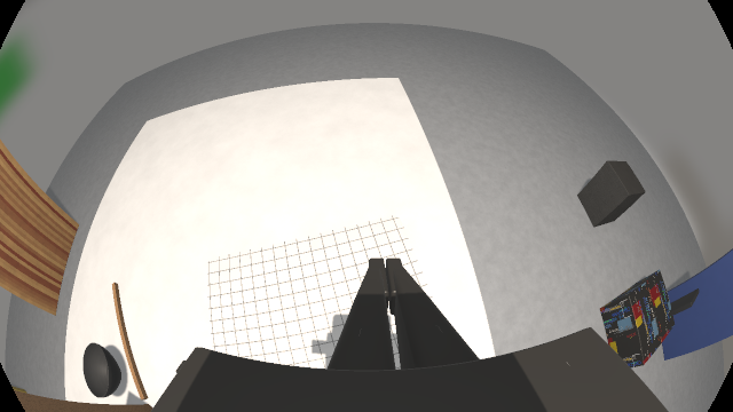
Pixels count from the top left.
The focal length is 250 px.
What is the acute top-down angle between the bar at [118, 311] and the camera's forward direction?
39 degrees
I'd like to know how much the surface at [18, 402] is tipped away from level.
90 degrees
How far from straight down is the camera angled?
34 degrees
